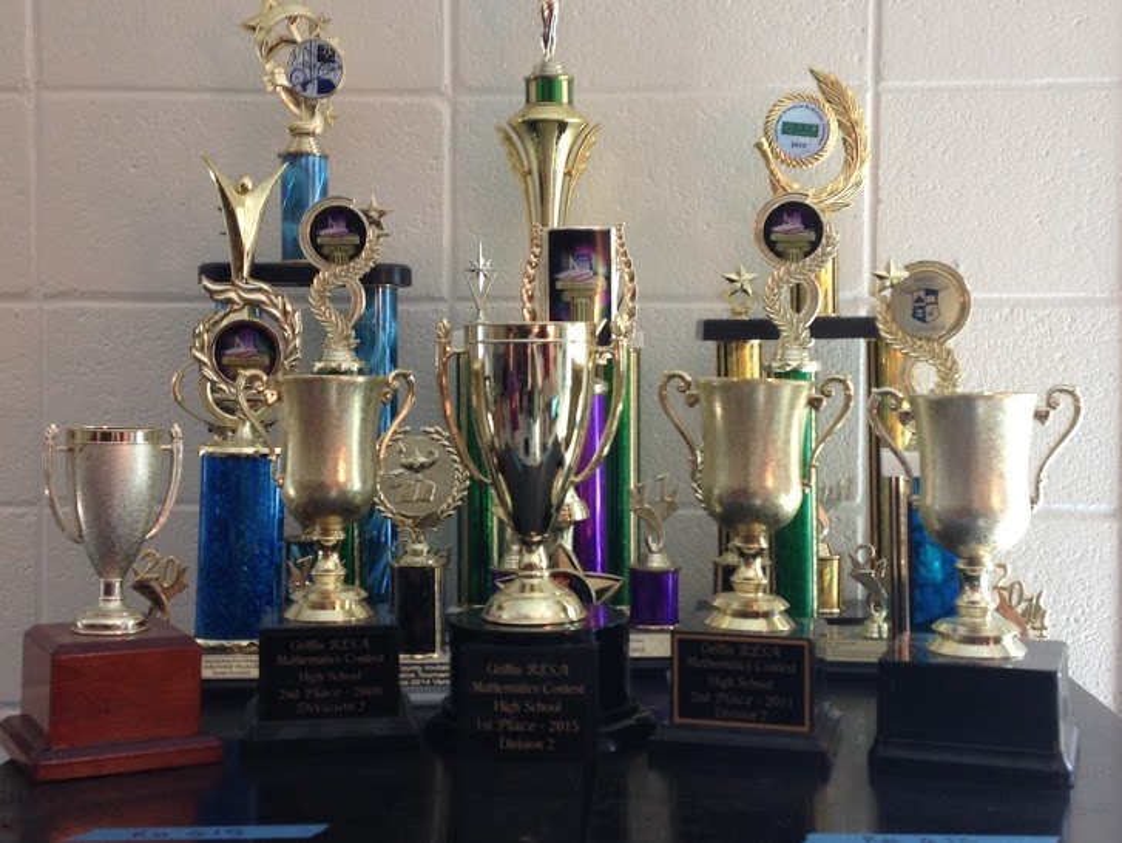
The gold trophy cup at (x=977, y=497) appears at a camera distance of 1.52 metres.
The scene depth at the silver trophy cup at (x=533, y=440) is 1.56 metres.
The direct distance between the gold trophy cup at (x=977, y=497) and the star figurine at (x=480, y=281) works out to 0.59 metres.
Looking through the camera, the blue column trophy at (x=236, y=440) is about 1.76 metres away.
